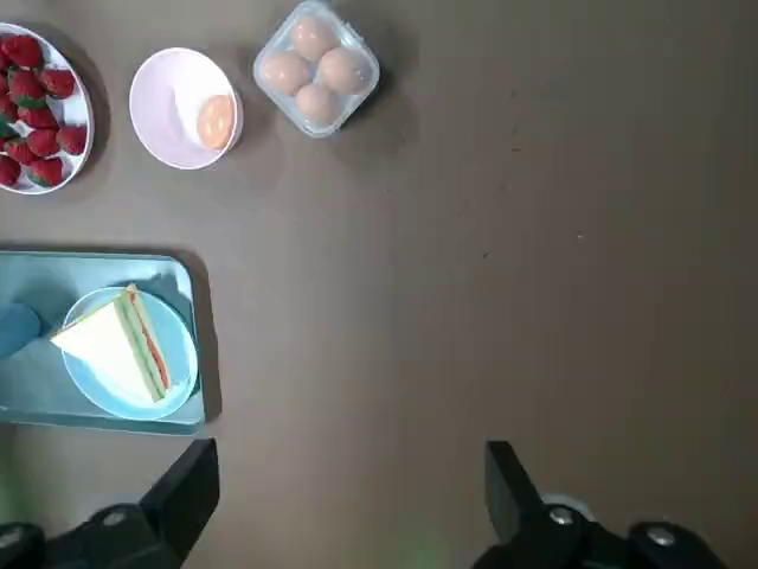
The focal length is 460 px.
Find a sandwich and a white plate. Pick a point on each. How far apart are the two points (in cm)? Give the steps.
Sandwich: at (124, 343), depth ≈ 53.6 cm
White plate: at (94, 387), depth ≈ 60.8 cm
Gap across the image ≈ 10.7 cm
Depth gap = 60.8 − 53.6 = 7.2 cm
Distance = √(gap across the image² + depth gap²) = √(10.7² + 7.2²) = 12.9 cm
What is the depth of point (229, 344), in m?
0.591
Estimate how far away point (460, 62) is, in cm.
47.0
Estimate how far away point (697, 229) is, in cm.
48.6
